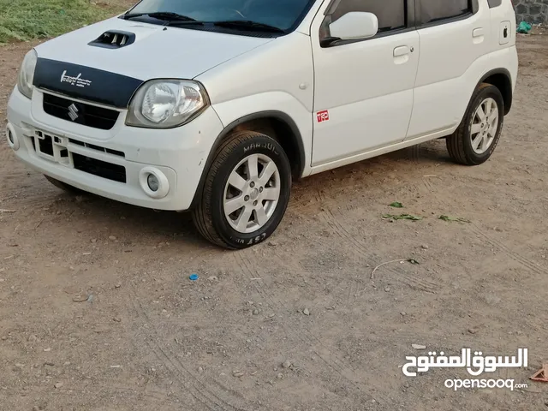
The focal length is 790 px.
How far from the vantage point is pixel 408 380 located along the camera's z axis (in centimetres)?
381

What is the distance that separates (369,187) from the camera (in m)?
6.45

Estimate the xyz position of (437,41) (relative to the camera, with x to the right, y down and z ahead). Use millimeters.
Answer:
(1278, -1278, 6137)

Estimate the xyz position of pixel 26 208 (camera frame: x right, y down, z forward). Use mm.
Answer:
(-1802, 22, 5727)

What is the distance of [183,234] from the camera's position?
5383 millimetres

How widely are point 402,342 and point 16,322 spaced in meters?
2.05

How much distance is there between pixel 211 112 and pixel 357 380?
183 cm

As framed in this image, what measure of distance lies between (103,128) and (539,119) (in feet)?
18.7

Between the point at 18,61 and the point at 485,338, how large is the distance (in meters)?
8.64

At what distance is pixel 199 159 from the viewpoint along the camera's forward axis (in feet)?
15.4

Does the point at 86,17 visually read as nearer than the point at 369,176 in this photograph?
No

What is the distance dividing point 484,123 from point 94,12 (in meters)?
9.70

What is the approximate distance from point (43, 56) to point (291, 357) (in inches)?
107

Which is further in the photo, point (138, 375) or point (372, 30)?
point (372, 30)

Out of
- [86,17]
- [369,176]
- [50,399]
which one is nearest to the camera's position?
[50,399]

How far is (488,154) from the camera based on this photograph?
7.18m

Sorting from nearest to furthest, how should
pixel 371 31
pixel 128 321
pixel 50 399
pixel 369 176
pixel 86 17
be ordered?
pixel 50 399 < pixel 128 321 < pixel 371 31 < pixel 369 176 < pixel 86 17

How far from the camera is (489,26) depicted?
667 centimetres

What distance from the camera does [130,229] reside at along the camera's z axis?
5402 millimetres

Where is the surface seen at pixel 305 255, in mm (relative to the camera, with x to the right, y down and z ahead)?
(204, 326, 5129)

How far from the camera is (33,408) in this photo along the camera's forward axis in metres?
3.48

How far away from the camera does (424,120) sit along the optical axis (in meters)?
6.20

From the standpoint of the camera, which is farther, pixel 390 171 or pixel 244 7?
pixel 390 171
